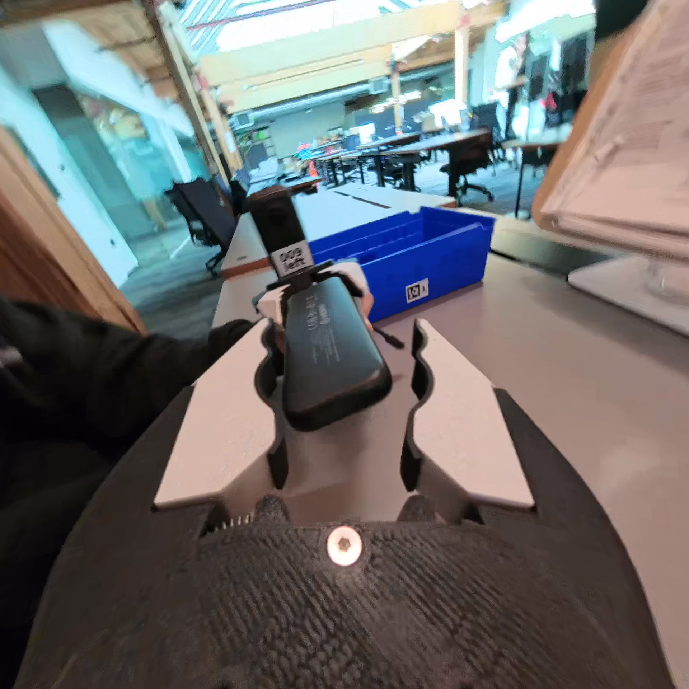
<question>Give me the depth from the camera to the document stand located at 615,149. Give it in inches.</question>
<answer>12.9 inches</answer>
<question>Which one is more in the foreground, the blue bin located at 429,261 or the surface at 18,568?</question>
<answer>The surface at 18,568</answer>
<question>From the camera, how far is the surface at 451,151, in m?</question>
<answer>3.187 meters</answer>
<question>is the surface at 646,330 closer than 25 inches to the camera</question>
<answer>Yes</answer>
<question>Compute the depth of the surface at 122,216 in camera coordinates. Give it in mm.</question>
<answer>4746 millimeters</answer>
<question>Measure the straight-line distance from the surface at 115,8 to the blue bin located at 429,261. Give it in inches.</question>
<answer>227.8 inches</answer>
